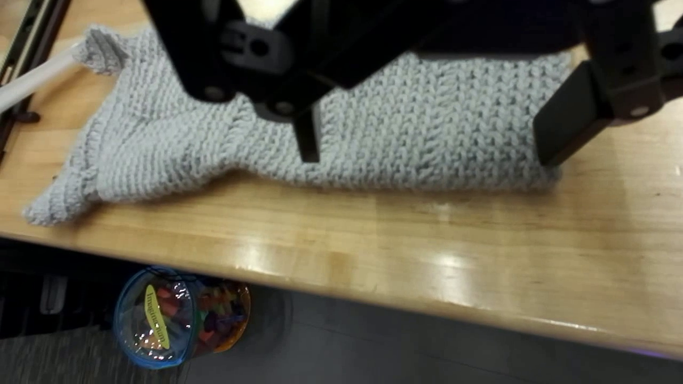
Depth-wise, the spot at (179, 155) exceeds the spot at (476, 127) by 1.8 inches.
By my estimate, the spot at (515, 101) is 5.5 inches from the camera.
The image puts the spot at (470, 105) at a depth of 5.7 inches.
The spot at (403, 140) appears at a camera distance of 5.9 inches.
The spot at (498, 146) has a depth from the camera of 5.4 inches.
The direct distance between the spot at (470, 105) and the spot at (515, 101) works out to 0.6 inches.
